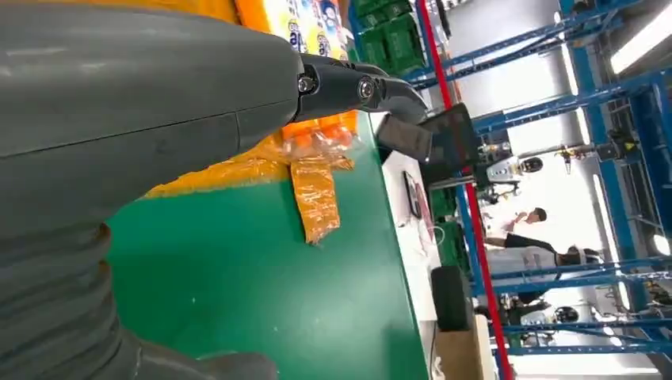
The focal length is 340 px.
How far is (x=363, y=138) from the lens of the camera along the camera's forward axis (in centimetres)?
85.9
